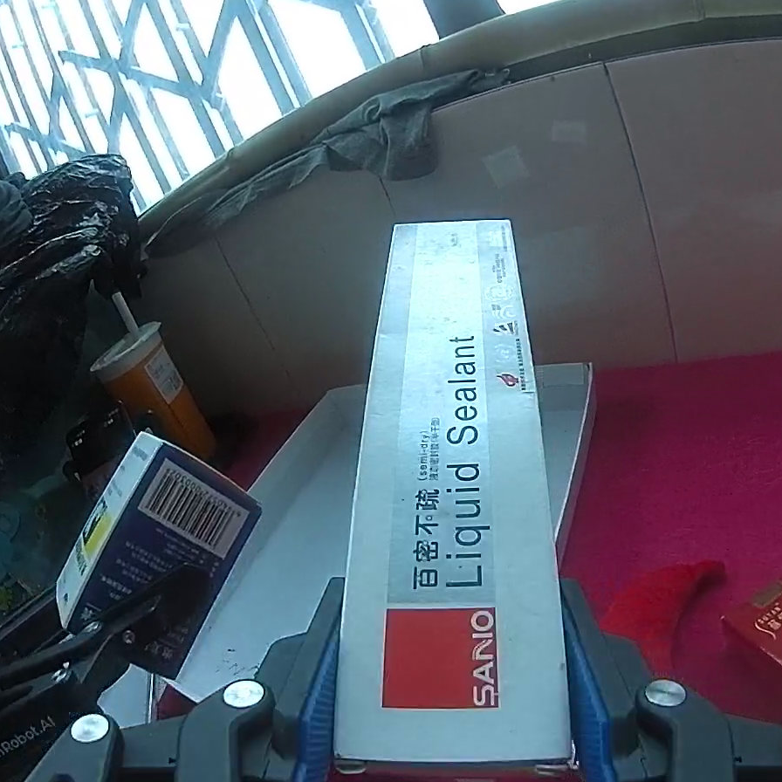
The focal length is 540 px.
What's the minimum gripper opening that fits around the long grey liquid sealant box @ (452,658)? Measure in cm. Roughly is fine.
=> 4
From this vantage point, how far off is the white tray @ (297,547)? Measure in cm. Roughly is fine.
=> 40
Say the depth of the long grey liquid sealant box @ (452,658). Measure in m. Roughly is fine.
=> 0.09
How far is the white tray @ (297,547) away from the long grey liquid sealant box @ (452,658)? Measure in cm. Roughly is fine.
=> 33
